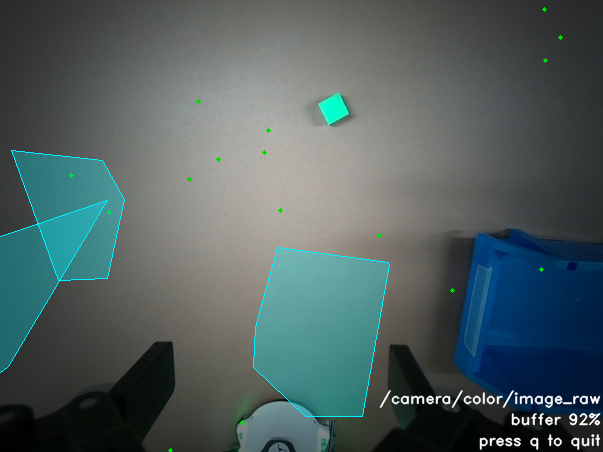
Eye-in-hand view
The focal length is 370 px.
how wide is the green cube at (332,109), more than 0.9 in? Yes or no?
yes
